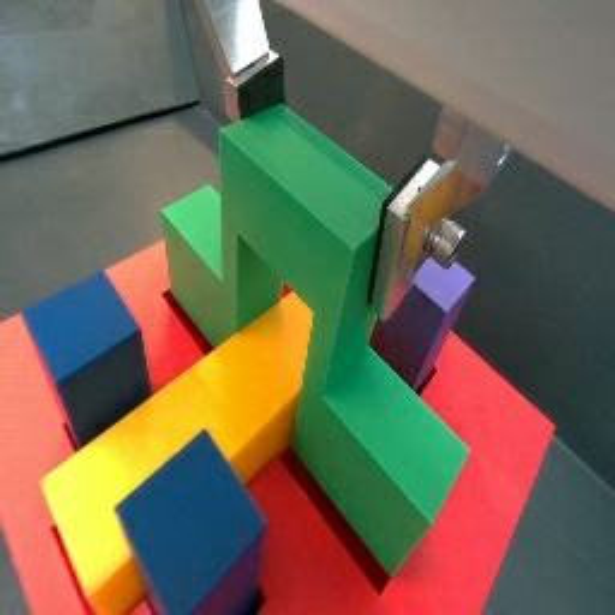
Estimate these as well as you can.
farthest of the point at 445,527 and the point at 171,133: The point at 171,133
measured distance the point at 267,375 to the point at 195,118: 366 millimetres
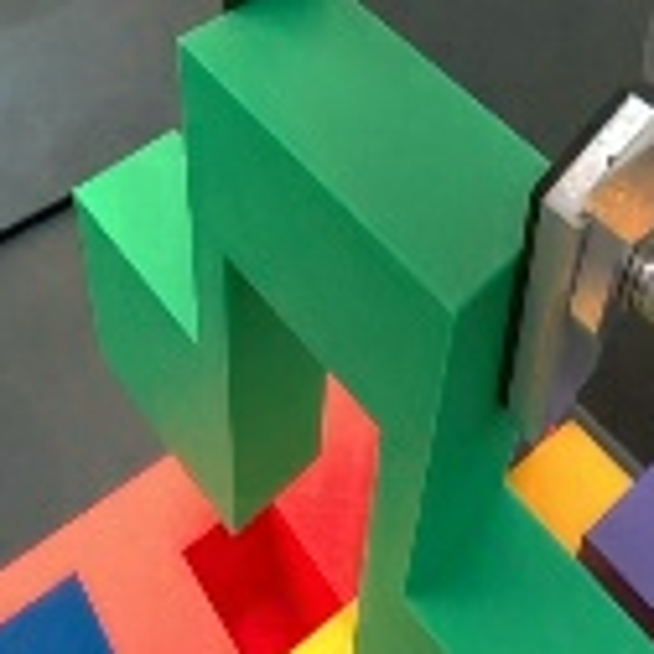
farthest of the point at 583,70 and the point at 184,241: The point at 583,70
measured distance the point at 454,184 to the point at 573,381: 30 millimetres
